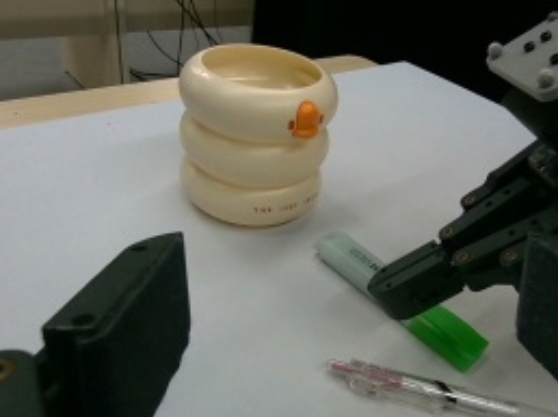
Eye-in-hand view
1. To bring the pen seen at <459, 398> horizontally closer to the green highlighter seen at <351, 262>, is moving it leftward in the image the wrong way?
no
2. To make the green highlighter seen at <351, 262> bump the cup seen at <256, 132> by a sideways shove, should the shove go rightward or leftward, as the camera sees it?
leftward
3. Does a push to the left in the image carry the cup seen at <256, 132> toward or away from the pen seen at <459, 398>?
away from
